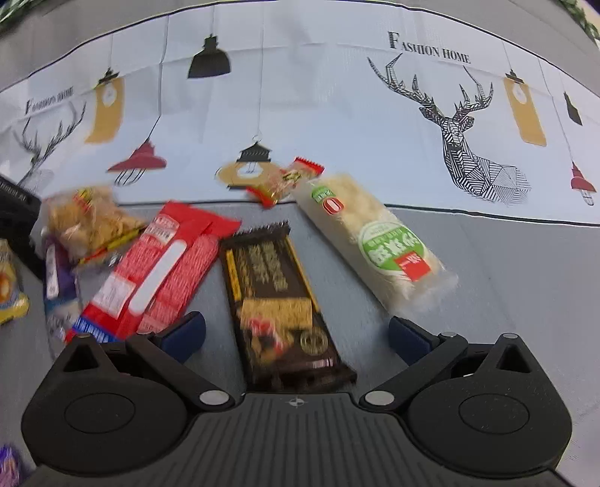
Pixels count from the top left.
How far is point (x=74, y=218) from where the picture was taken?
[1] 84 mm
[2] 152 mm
[2] 152 mm
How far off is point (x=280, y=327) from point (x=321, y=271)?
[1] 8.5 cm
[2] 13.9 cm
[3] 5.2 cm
[3] 5.2 cm
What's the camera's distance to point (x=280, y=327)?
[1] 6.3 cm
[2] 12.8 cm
[2] 12.8 cm
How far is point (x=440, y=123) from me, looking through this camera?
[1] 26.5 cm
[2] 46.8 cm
[1] 26.5 cm
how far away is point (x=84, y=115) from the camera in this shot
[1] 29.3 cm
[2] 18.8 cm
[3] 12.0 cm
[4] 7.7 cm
[1] 29.3 cm
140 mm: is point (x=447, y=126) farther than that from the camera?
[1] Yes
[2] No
[1] Yes
